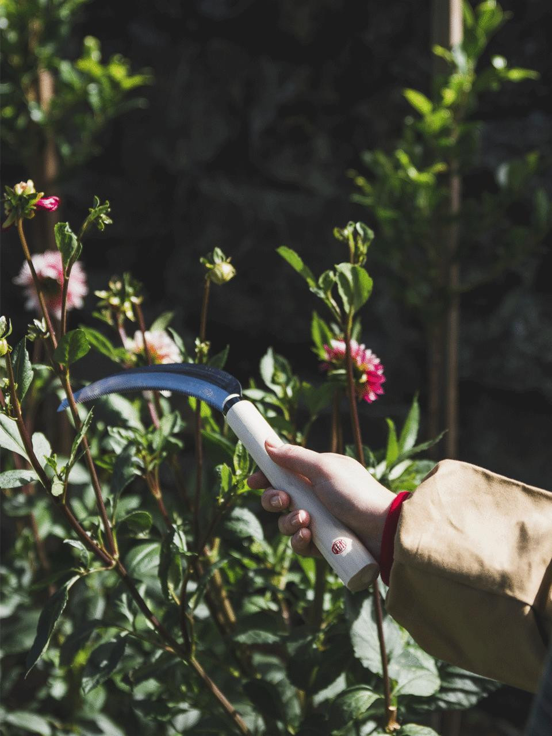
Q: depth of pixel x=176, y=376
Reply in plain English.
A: 95.1 cm.
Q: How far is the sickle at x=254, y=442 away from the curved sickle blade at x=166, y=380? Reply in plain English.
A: Somewhere around 9.0 cm.
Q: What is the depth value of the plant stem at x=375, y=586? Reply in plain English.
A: It's roughly 97.9 cm from the lens.
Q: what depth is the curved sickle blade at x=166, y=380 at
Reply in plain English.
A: Depth: 95.0 cm.
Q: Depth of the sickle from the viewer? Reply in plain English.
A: 91.3 cm from the camera.
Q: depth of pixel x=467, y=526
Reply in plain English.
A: Depth: 85.9 cm.
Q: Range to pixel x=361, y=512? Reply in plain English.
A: Maybe 91.2 cm.
